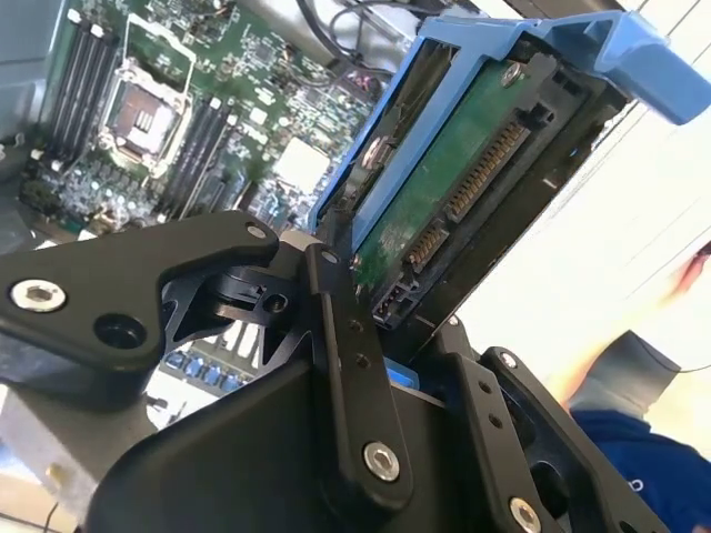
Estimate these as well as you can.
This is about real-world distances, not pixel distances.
Between point (x=709, y=92) and point (x=356, y=176), the distance is twelve centimetres.
The range from the camera to point (x=709, y=92) is eight centimetres.
Between point (x=89, y=127) and point (x=597, y=374), the one that lies farther from the camera is point (x=597, y=374).
